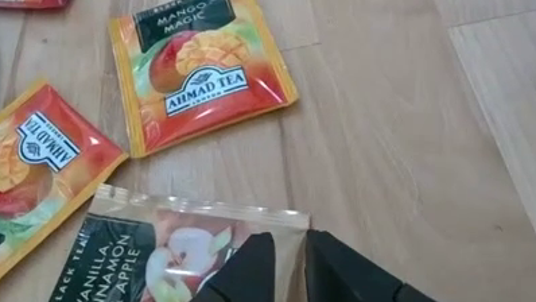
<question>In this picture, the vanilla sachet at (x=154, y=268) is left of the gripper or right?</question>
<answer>left</answer>
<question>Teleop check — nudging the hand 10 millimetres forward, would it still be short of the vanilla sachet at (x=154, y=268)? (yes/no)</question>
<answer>yes</answer>
